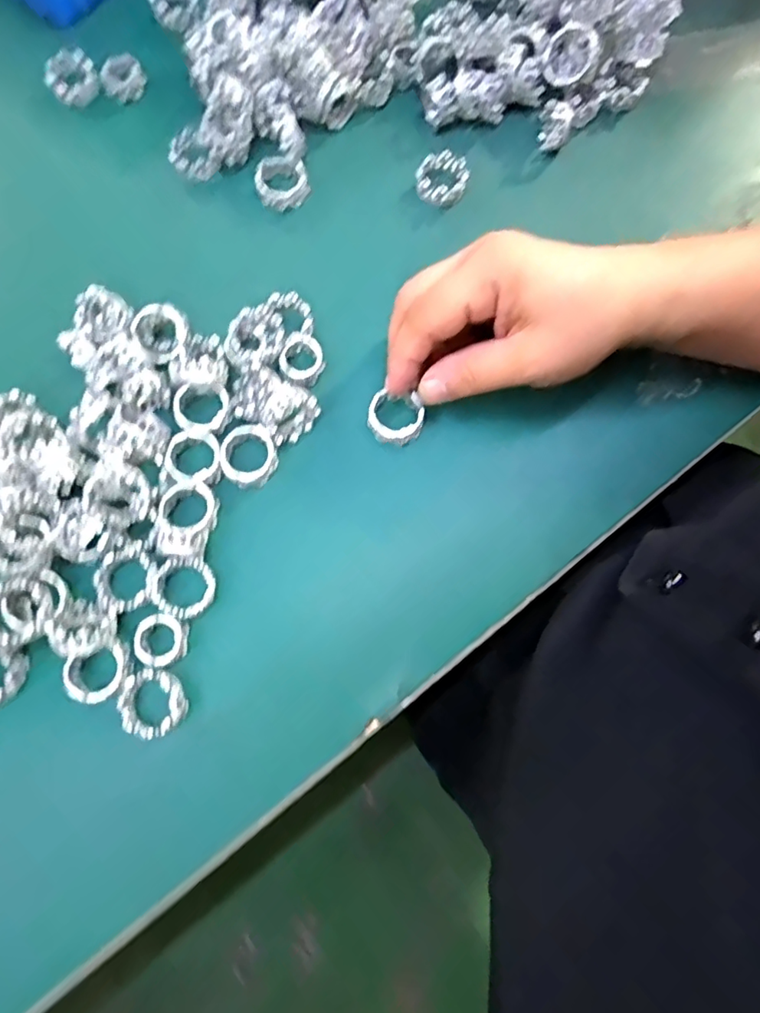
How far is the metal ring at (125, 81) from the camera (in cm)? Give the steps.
Endpoints: (124, 52), (124, 105)
Real span: about 3.2 cm
Span in pixels = 105 - 52 = 53 px
Focal length: about 550 px
Distance from the camera = focal length * real span / span in pixels = 550 * 3.2 / 53 = 33.2 cm
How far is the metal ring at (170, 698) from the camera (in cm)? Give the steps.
Endpoints: (148, 667), (149, 740)
Real span: about 3.3 cm
Span in pixels = sqrt((149 - 148)^2 + (740 - 667)^2) = 73 px
Distance from the camera = focal length * real span / span in pixels = 550 * 3.3 / 73 = 24.9 cm
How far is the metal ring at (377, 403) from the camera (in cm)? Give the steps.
Endpoints: (384, 386), (384, 442)
Real span: about 2.8 cm
Span in pixels = 442 - 386 = 56 px
Distance from the camera = focal length * real span / span in pixels = 550 * 2.8 / 56 = 27.5 cm
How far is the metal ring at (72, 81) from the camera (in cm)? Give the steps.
Endpoints: (75, 47), (75, 108)
Real span: about 3.7 cm
Span in pixels = 108 - 47 = 61 px
Distance from the camera = focal length * real span / span in pixels = 550 * 3.7 / 61 = 33.4 cm
